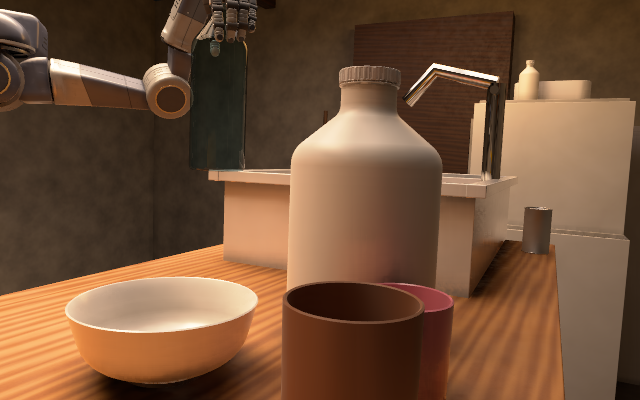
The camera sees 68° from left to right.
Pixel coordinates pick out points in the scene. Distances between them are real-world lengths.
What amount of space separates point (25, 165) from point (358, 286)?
3788 millimetres

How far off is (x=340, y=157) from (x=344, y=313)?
0.193 m

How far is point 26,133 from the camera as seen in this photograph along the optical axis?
3.467m

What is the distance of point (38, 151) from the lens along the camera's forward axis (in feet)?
11.672

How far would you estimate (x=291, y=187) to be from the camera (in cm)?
59.0

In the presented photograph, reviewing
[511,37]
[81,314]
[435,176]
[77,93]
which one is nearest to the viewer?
[81,314]

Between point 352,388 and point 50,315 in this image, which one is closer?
point 352,388

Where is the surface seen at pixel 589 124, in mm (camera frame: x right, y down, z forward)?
(1187, -333, 2111)

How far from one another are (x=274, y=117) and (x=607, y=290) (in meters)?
2.733

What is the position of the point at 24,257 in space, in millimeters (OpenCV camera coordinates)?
(-2171, 422, 3520)

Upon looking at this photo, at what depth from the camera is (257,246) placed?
3.299 feet

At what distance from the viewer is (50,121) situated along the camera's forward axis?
362.6cm

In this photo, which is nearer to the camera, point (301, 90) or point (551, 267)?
point (551, 267)

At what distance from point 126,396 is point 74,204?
3.859m

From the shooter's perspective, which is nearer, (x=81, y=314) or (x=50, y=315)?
(x=81, y=314)

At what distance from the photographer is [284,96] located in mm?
3941

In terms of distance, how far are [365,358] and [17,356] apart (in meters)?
0.435

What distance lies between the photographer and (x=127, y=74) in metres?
4.244

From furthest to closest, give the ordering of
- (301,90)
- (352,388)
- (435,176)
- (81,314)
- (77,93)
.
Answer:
(301,90) → (77,93) → (435,176) → (81,314) → (352,388)

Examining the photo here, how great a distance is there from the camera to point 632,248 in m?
2.546

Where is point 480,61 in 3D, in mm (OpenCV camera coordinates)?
(1023, -882, 3053)

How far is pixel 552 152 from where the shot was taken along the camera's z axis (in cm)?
218.1

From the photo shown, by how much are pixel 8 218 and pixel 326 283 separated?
3.736 meters
